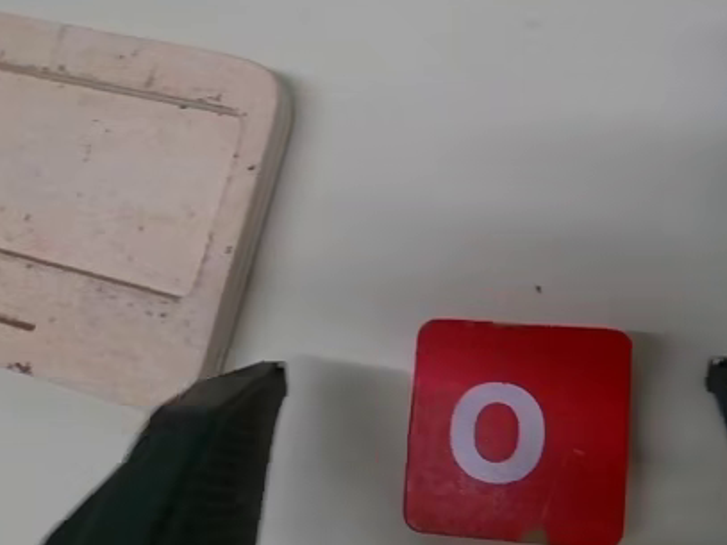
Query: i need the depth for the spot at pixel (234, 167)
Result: 125 millimetres
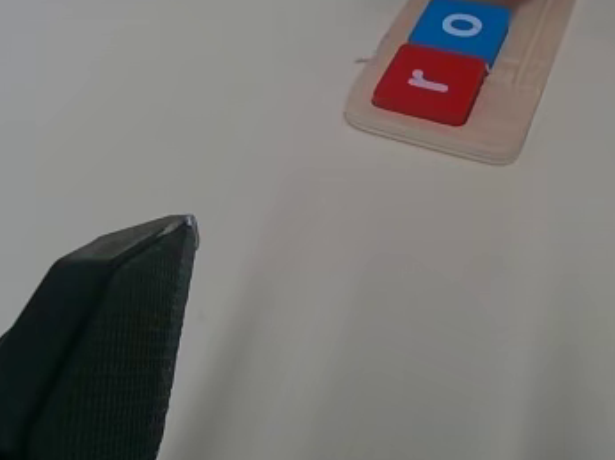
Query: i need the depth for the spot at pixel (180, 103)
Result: 233 millimetres
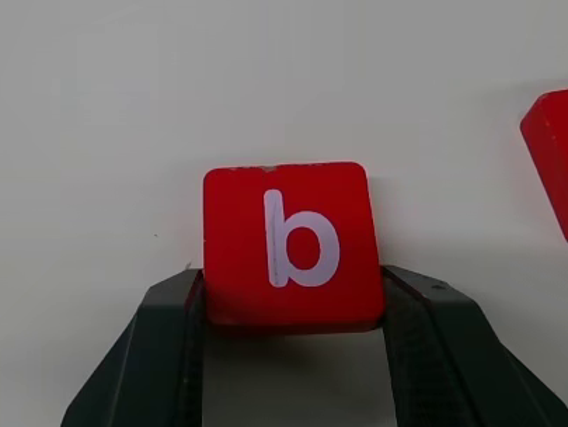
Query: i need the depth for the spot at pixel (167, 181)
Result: 115 millimetres
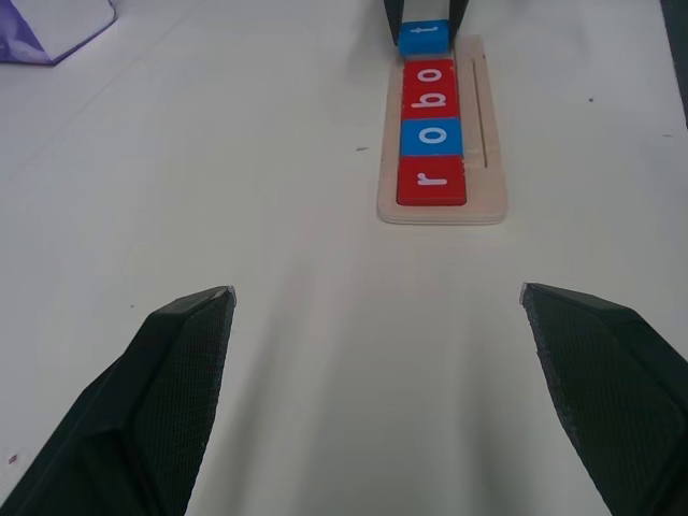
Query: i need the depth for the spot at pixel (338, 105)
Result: 256 millimetres
